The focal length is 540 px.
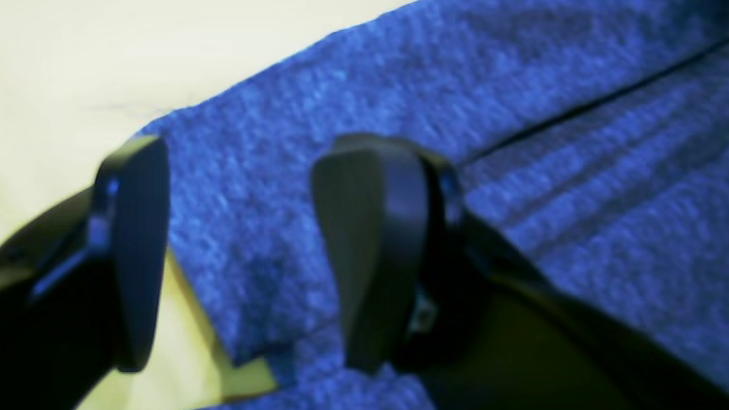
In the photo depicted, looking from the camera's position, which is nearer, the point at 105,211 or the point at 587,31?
the point at 105,211

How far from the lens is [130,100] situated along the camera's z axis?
0.560 feet

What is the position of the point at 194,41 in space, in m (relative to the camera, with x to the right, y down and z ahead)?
(-0.059, -0.057, 0.181)

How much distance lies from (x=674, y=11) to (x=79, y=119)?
0.736 feet

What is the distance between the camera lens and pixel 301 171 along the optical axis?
0.581 feet

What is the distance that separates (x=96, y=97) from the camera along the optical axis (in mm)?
167

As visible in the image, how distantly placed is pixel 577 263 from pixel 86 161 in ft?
0.540

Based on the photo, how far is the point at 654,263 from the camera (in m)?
0.203

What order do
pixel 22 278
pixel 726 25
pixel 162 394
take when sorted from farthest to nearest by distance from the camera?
pixel 726 25 > pixel 162 394 > pixel 22 278

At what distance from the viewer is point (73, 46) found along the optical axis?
0.550 feet

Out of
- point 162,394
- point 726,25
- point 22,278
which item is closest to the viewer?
point 22,278

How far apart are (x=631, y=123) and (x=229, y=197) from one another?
0.484 ft

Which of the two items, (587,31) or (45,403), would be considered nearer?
(45,403)

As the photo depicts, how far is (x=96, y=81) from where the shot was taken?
168 millimetres

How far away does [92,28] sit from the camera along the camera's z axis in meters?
0.170

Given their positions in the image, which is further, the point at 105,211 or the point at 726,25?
the point at 726,25

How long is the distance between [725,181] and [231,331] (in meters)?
0.186

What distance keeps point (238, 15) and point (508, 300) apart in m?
0.150

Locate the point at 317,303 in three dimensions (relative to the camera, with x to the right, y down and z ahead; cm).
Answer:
(-1.6, 3.1, 17.1)

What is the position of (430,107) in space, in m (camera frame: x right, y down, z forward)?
(0.021, -0.033, 0.193)

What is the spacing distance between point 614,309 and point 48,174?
189 mm

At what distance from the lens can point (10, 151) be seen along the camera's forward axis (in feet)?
0.514

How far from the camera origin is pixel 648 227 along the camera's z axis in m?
0.205
